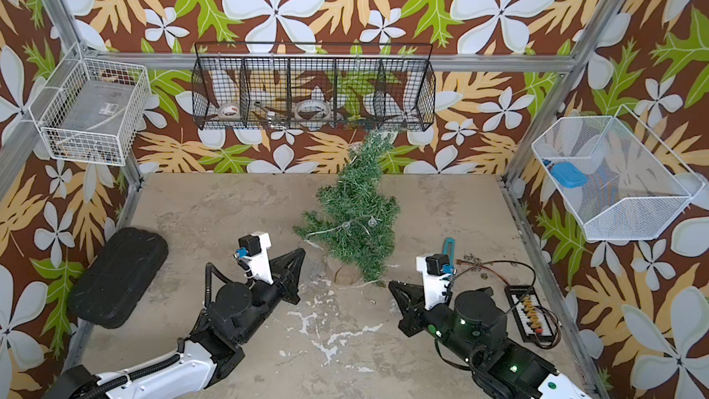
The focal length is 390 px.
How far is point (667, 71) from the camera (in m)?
0.727
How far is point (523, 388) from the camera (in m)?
0.540
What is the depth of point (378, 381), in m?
0.854
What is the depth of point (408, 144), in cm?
117.5
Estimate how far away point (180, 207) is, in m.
1.161
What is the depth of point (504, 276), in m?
1.007
